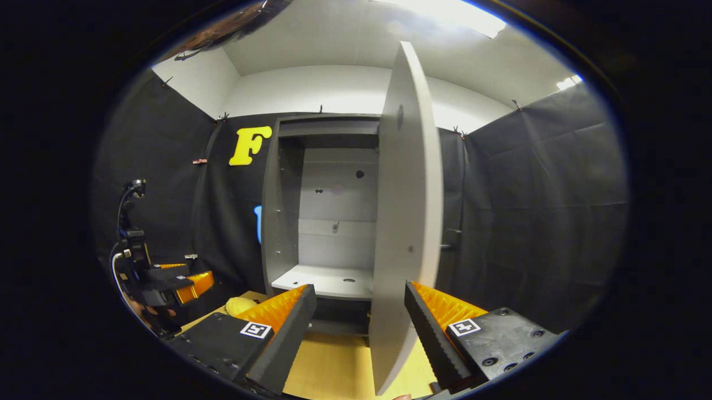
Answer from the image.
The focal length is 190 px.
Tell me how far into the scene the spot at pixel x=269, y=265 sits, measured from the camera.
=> approximately 19.1in
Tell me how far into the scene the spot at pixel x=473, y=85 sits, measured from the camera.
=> approximately 47.7in
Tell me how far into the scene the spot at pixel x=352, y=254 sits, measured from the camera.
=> approximately 30.2in
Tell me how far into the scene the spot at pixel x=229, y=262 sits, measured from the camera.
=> approximately 29.0in
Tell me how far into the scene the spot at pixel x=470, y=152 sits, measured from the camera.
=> approximately 40.3in
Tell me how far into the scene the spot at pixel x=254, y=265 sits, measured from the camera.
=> approximately 31.0in
